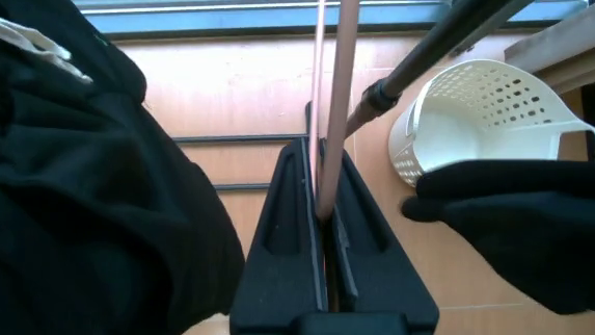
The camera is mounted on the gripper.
Work out how far point (282, 67) is from the camera's viewpoint.
109.4 centimetres
Tell me the distance from the viewpoint to point (146, 10).
104.2 centimetres
Estimate the camera's range to point (465, 51).
111.3 centimetres
How far into the scene is point (397, 118), counting from the camera?
110.2 centimetres
